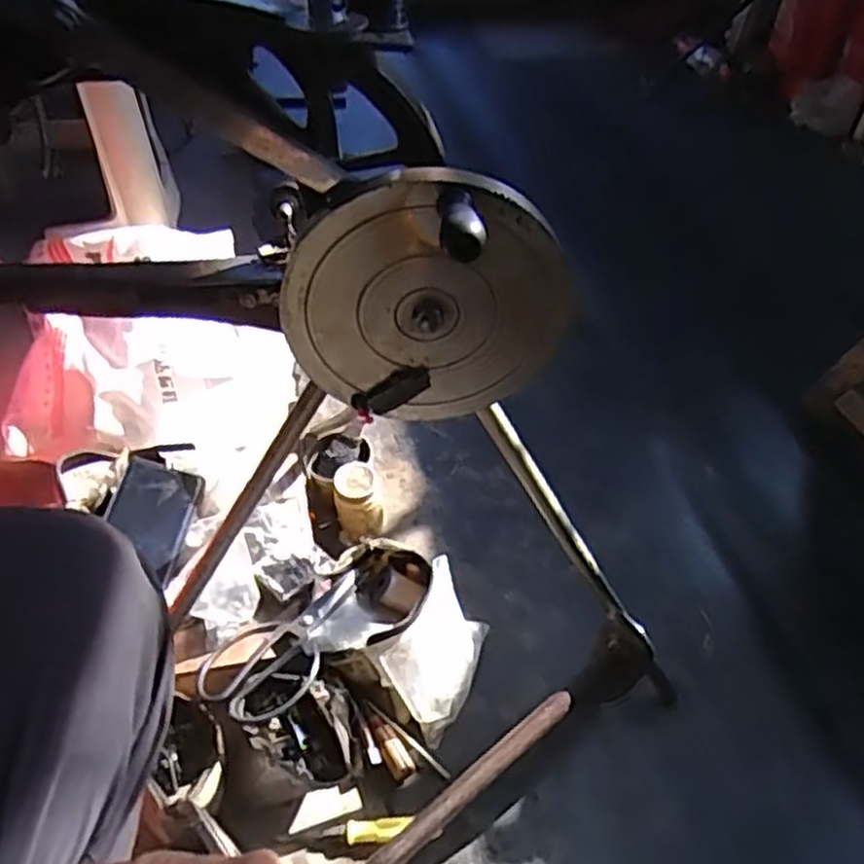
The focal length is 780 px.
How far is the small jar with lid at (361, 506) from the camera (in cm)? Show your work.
Edges: (351, 462), (364, 540)
True span ≈ 8.6 cm
Span in the image = sqrt((364 - 351)^2 + (540 - 462)^2) = 79 px
Distance = focal length * true span / span in the image = 780 * 8.6 / 79 = 84.9 cm
